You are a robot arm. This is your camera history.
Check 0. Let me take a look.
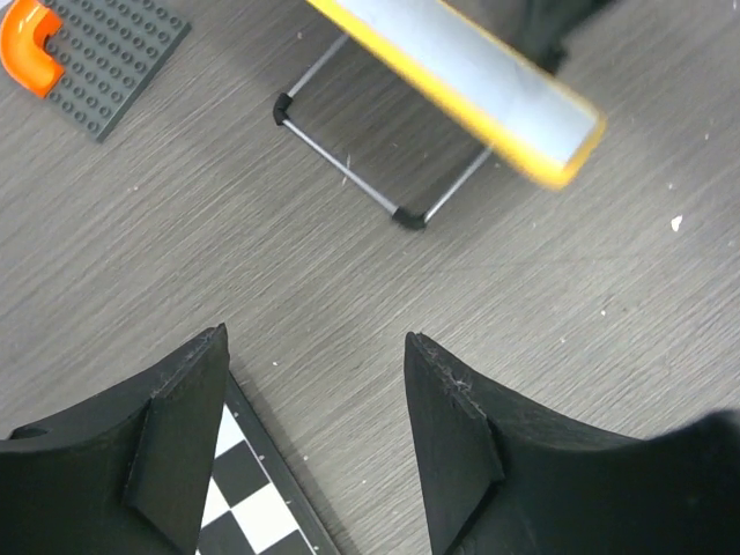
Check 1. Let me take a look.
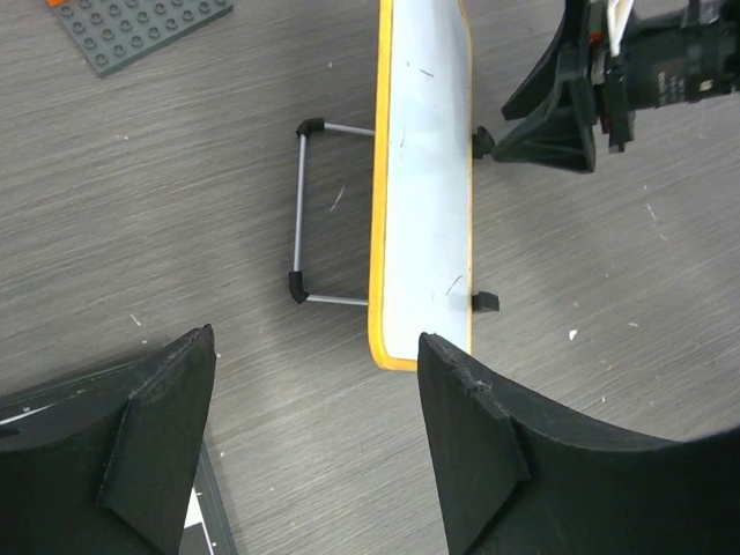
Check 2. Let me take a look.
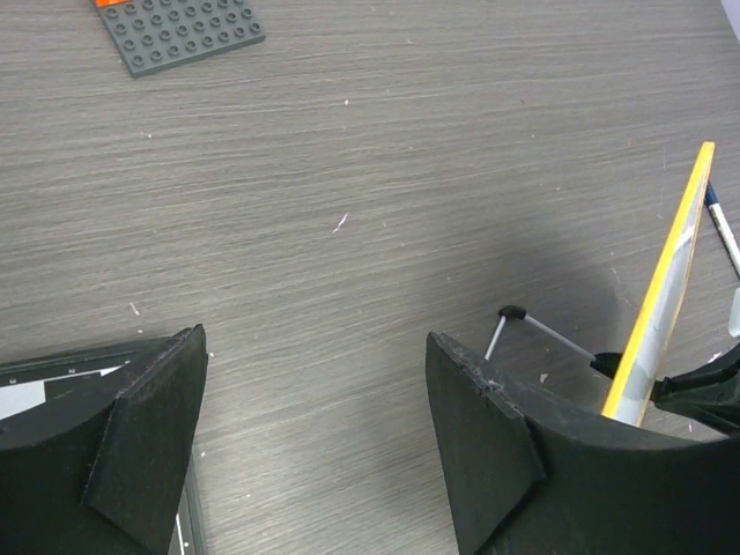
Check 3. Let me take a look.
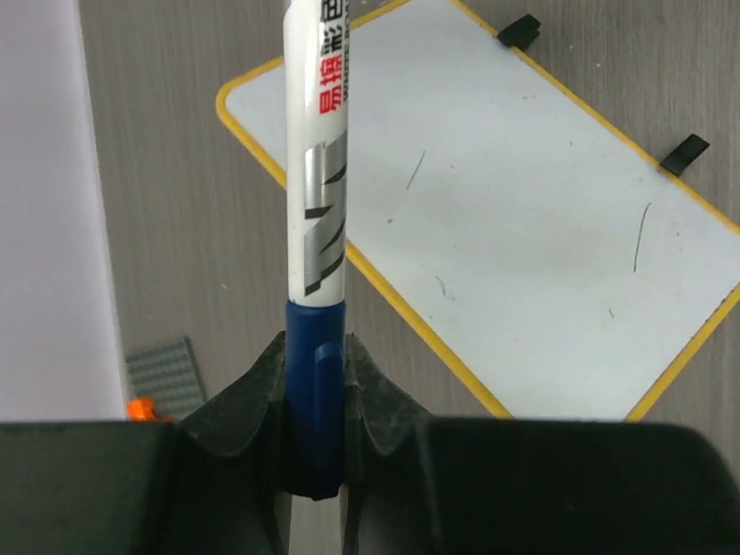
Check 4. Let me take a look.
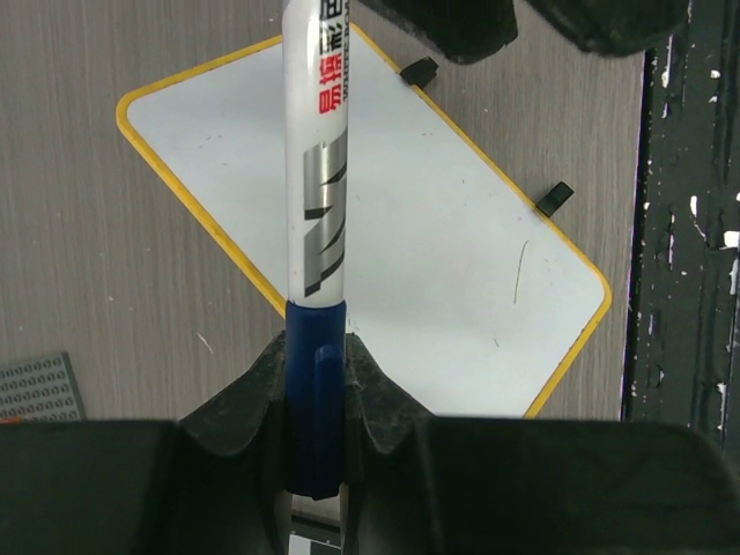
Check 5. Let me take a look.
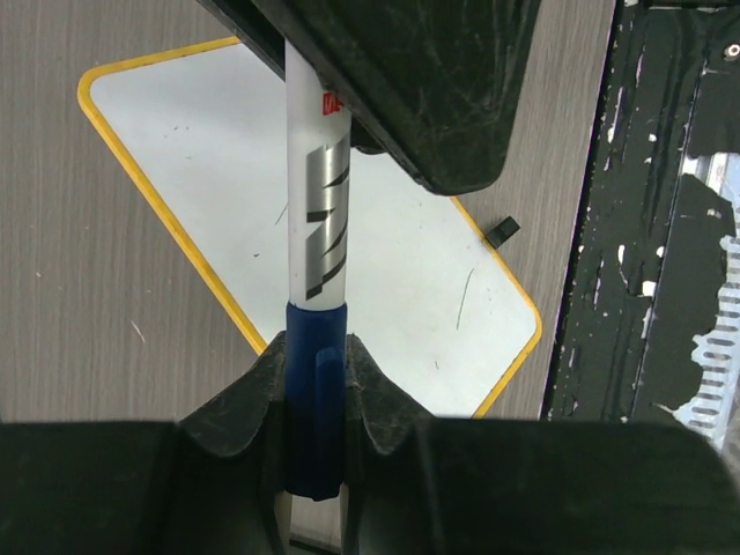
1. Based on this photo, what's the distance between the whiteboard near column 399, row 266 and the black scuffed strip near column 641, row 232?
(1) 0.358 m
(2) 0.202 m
2
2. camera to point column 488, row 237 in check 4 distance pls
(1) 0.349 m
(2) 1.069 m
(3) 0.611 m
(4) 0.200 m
1
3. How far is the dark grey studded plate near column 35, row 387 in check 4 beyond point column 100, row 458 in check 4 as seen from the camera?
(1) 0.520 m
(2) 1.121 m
1
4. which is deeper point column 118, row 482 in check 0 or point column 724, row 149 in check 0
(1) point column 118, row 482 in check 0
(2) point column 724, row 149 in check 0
2
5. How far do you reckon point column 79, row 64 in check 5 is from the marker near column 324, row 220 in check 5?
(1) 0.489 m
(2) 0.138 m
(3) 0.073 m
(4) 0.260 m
1
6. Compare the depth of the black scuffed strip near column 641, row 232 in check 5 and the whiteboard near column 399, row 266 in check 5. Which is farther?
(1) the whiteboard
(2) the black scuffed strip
2
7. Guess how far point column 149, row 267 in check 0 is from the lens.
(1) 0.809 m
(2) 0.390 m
2
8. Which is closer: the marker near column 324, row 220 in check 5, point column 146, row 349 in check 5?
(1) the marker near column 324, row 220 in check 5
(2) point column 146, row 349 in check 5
1
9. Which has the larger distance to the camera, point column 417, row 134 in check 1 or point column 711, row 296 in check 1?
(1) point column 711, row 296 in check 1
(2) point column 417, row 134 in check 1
1
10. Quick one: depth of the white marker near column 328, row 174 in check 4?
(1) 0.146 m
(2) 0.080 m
2
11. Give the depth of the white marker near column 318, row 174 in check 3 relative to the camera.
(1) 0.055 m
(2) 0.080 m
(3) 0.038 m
2
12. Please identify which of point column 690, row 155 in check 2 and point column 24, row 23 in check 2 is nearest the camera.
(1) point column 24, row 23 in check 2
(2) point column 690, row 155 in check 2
1
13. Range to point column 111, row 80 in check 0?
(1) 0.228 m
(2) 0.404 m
2
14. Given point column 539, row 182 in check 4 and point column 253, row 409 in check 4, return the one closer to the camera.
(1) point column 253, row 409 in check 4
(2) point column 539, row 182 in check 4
1
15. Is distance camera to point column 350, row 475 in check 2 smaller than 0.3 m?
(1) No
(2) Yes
1
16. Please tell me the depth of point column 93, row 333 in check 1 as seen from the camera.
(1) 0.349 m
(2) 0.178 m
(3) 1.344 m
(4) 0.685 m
1
